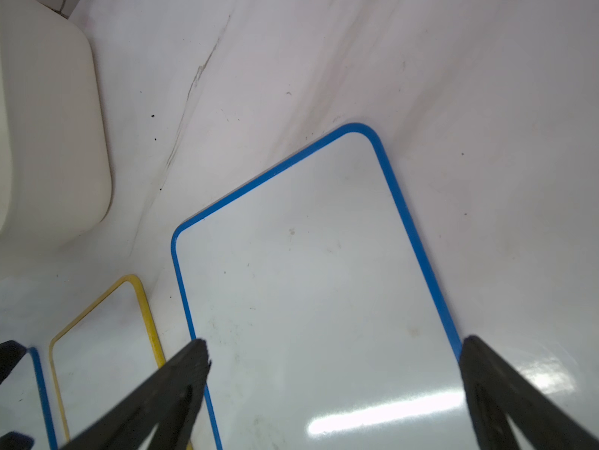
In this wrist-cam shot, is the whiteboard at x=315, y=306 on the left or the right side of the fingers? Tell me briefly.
Pretty sure it's left.

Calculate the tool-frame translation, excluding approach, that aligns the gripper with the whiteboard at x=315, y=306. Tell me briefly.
You'd move 1.4 centimetres to the left and 5.3 centimetres down.

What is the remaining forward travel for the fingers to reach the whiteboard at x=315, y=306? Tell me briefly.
Roughly 7.9 centimetres.

